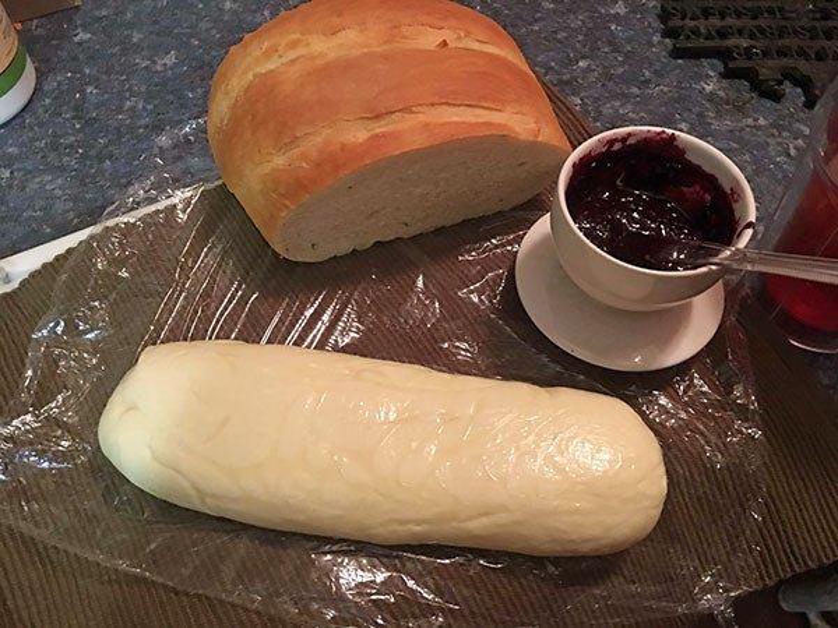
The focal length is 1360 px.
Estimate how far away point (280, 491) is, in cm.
57.8
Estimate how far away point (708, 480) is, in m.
0.623
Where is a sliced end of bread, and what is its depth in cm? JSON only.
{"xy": [416, 194], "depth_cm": 65.7}
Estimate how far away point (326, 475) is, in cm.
57.9
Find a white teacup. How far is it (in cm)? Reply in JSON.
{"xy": [627, 275], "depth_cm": 59.8}
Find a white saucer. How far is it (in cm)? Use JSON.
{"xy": [605, 321], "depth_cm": 64.9}
